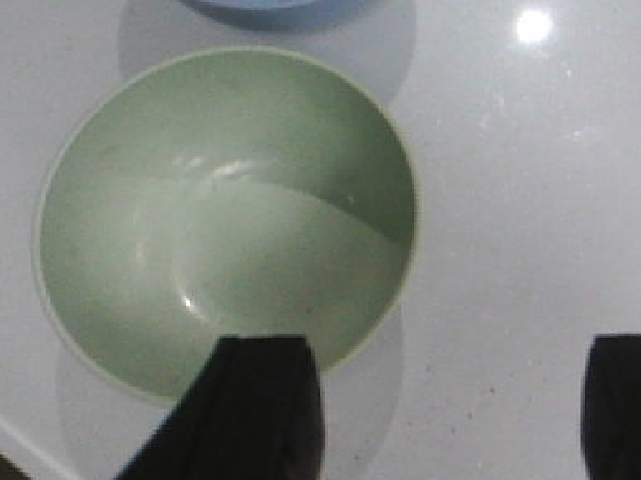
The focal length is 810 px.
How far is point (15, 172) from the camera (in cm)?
35.4
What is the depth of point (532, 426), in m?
0.317
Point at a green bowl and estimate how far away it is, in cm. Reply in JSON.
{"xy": [232, 197], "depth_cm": 34.3}
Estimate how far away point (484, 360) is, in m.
0.325
